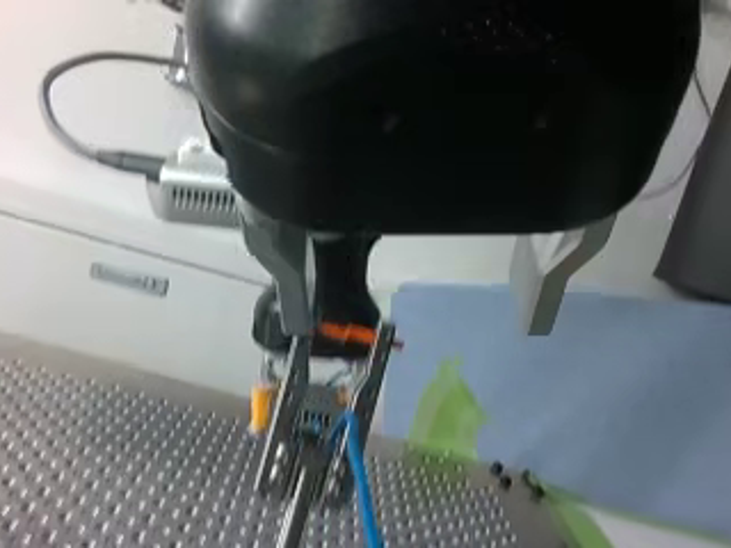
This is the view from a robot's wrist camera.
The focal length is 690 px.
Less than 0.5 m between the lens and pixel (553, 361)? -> No.
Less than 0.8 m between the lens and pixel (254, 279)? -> No.
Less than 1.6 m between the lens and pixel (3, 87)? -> Yes.
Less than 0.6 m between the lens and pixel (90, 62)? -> No.
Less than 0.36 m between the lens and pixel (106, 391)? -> No.
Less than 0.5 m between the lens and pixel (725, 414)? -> No.
